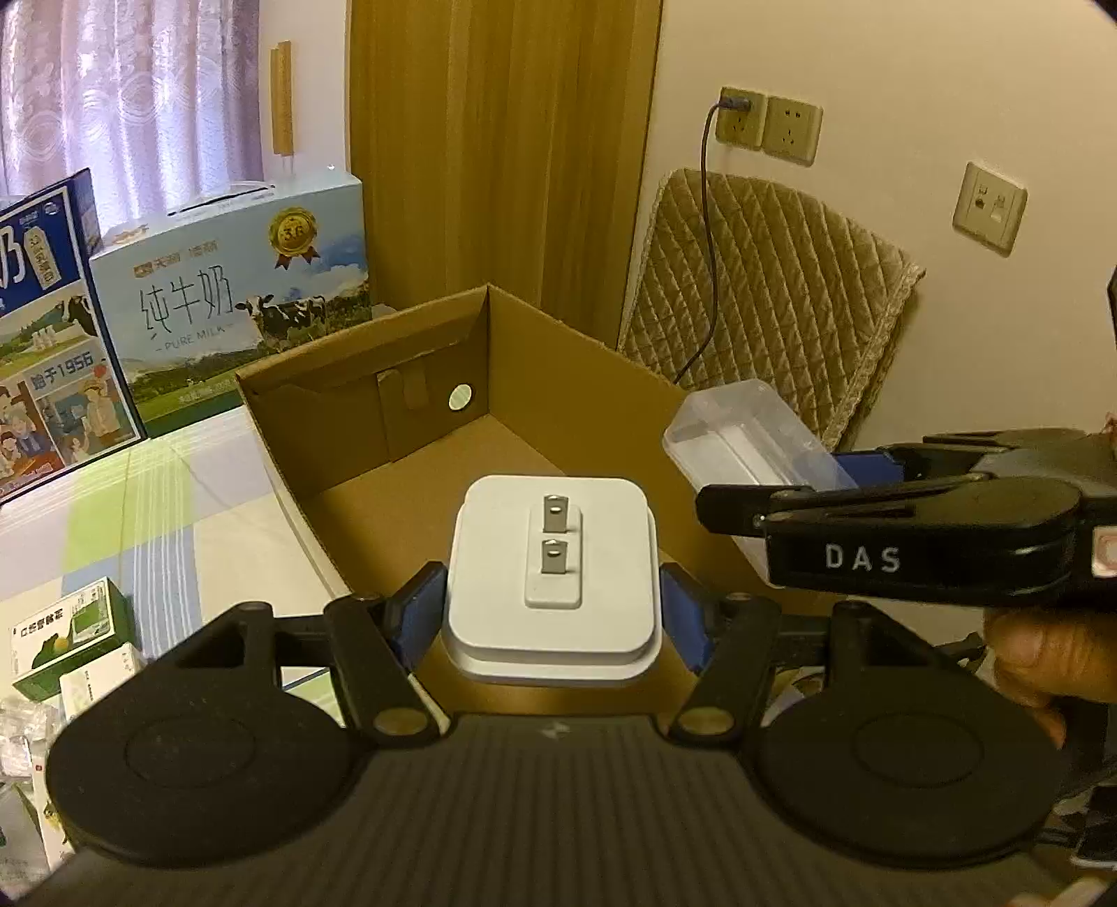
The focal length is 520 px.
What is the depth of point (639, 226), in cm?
86.6
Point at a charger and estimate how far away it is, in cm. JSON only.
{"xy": [552, 587], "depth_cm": 13.3}
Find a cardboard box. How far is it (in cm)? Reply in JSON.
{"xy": [370, 486], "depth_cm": 40.0}
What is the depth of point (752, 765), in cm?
5.2
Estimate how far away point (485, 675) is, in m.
0.122
